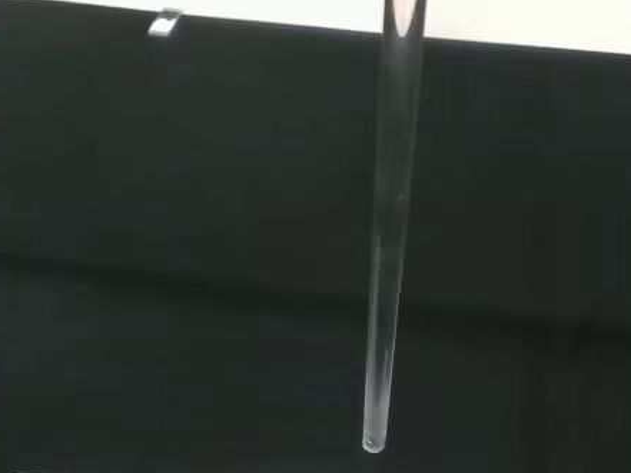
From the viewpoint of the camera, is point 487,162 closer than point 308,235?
No

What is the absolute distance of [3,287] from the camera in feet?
1.940

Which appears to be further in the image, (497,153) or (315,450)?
(497,153)

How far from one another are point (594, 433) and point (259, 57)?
1.513 feet

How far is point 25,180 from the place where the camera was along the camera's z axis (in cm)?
67.4

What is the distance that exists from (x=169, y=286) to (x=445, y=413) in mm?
205

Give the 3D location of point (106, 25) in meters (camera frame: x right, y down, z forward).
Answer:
(-0.195, -0.198, 0.843)

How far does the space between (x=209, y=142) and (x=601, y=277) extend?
1.054ft

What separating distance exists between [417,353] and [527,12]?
16.73 inches

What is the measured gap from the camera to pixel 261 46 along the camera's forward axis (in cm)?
81.6

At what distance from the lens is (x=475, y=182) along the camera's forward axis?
668 mm

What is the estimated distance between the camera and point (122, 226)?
2.084 feet

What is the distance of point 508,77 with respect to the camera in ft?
2.540

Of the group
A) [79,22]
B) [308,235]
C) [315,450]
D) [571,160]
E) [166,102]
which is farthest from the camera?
[79,22]

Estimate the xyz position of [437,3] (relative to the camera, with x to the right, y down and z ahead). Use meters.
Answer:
(0.115, -0.221, 0.835)

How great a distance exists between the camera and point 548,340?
55.1cm

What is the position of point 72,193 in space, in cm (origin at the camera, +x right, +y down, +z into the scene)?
(-18.0, -3.2, 66.2)

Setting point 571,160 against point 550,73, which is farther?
point 550,73

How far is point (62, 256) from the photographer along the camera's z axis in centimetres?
61.4

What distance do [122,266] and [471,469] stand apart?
0.898 feet

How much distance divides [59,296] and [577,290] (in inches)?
13.59

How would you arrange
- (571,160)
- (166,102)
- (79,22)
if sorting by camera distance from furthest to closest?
(79,22), (166,102), (571,160)

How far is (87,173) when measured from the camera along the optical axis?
2.229ft
